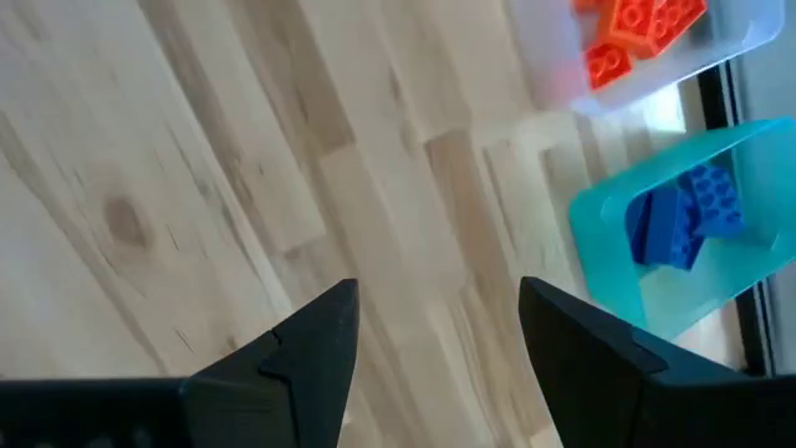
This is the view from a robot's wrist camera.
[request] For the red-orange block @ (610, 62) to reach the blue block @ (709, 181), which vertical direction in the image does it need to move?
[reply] down
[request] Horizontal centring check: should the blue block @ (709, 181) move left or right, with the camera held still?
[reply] left
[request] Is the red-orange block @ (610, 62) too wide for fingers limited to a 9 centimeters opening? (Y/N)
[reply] N
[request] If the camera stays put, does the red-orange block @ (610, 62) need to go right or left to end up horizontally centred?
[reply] left
